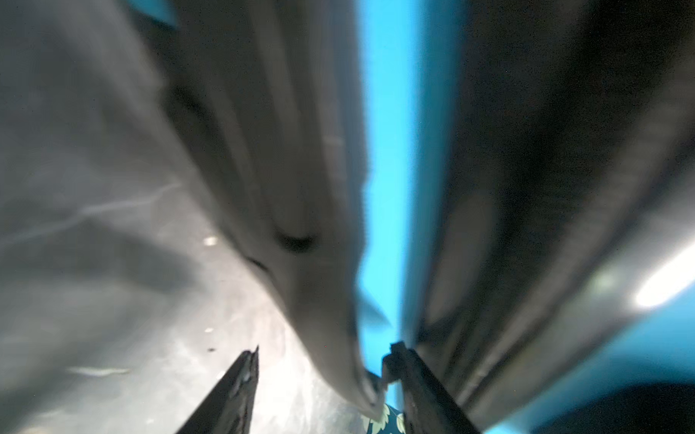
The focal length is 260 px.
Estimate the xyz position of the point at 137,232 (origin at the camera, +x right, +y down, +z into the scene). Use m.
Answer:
(-0.067, 0.005, 0.078)

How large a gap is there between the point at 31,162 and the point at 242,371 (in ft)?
0.241

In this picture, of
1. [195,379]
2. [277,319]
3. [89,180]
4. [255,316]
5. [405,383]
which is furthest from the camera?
[277,319]

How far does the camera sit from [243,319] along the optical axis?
132 millimetres

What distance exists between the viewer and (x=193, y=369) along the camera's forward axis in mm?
107

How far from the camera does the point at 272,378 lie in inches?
6.62

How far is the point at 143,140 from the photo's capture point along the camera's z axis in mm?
76

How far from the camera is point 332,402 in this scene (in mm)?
299

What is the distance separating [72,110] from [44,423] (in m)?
0.079

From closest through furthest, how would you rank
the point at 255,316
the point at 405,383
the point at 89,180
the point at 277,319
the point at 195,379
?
the point at 89,180, the point at 405,383, the point at 195,379, the point at 255,316, the point at 277,319

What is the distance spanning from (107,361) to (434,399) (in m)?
0.098

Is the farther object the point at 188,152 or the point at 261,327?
the point at 261,327

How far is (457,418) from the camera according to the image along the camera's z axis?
0.207 ft

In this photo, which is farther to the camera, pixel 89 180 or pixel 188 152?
pixel 188 152

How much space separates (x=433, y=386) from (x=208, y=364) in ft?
0.327

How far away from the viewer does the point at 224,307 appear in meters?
0.118

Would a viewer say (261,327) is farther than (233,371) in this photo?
Yes

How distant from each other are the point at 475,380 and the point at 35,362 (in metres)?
0.141

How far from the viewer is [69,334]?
6.6cm

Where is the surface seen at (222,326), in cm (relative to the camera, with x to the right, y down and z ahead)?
(-6.0, 4.9, 11.9)

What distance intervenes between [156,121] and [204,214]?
35mm

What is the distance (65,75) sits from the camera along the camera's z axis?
5.8cm

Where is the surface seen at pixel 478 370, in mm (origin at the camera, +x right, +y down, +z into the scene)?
(50, 55, 101)
